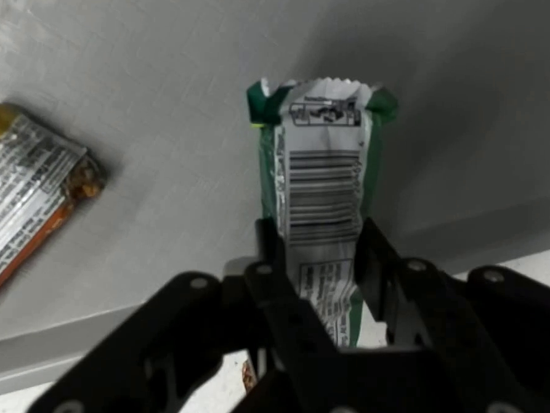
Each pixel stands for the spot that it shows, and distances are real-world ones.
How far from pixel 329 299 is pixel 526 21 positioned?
0.149m

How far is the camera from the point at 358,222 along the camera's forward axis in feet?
0.505

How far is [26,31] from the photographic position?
165 millimetres

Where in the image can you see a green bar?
(325, 168)

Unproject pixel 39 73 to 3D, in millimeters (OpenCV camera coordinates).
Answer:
(-94, -53, 171)

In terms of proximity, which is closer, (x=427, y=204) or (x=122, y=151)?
(x=122, y=151)

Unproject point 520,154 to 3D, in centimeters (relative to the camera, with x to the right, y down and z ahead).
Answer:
(11.6, -2.5, 22.6)

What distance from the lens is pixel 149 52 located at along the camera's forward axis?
17.6cm

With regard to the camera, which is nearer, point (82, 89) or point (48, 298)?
point (82, 89)

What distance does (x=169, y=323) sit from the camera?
0.103 m

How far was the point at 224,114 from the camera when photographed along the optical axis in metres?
0.191

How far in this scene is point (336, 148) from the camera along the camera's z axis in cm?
14.5

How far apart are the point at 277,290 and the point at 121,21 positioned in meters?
0.125

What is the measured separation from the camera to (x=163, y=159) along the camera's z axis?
0.633 ft

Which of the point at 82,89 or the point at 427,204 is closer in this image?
the point at 82,89

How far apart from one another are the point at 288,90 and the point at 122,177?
91 mm

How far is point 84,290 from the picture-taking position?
8.18 inches

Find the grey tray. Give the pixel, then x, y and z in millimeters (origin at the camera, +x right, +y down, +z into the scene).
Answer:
[180,187], at (-42, -9, 199)

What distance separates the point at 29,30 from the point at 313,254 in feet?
0.450
